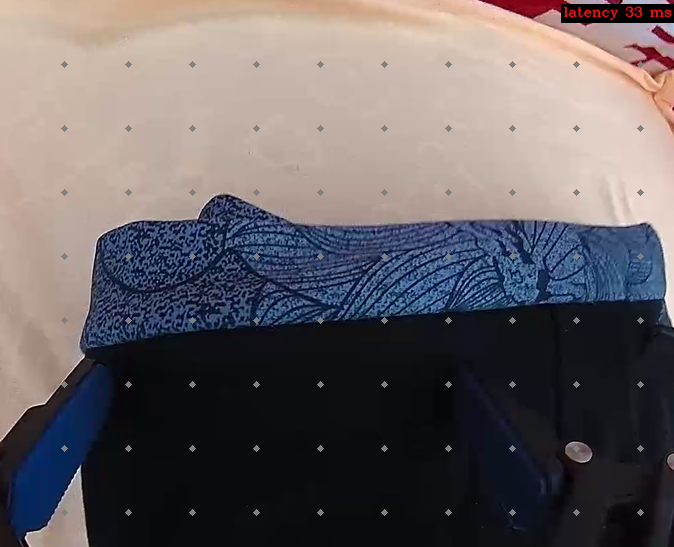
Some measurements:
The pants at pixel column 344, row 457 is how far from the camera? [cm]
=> That's 11.3 centimetres.
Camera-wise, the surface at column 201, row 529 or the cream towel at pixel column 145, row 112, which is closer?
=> The surface at column 201, row 529 is closer to the camera.
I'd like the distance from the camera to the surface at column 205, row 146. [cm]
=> Approximately 19.6 centimetres.
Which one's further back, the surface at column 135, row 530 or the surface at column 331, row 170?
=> It's the surface at column 331, row 170.
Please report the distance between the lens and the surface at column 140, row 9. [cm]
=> Close to 19.4 centimetres.
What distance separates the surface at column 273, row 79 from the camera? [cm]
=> I'd estimate 21.3 centimetres.
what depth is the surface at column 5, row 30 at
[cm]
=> It's roughly 16.5 centimetres from the lens.
